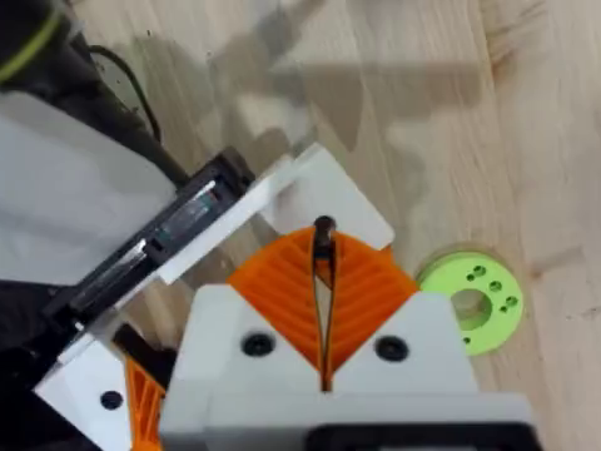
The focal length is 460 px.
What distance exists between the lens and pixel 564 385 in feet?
1.418

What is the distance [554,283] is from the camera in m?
0.399

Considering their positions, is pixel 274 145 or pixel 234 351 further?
pixel 274 145

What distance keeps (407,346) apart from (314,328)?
30mm

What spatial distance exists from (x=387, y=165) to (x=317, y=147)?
19.0cm

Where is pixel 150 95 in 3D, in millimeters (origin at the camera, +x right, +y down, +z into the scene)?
(-118, -103, 364)

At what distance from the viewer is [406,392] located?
117 mm

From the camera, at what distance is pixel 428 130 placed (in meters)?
0.363

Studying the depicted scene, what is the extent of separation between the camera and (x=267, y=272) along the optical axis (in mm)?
170

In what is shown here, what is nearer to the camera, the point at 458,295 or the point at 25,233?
the point at 25,233

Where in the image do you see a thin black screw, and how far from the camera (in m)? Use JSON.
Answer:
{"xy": [324, 236], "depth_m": 0.184}

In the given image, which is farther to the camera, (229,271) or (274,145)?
(229,271)

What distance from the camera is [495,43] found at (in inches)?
13.38

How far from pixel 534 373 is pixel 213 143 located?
1.188 feet

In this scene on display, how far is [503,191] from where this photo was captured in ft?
1.230

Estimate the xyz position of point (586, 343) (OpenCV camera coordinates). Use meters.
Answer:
(0.264, 0.109, 0.417)

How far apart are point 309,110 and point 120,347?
0.226 metres

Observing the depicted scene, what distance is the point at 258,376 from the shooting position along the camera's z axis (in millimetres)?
125
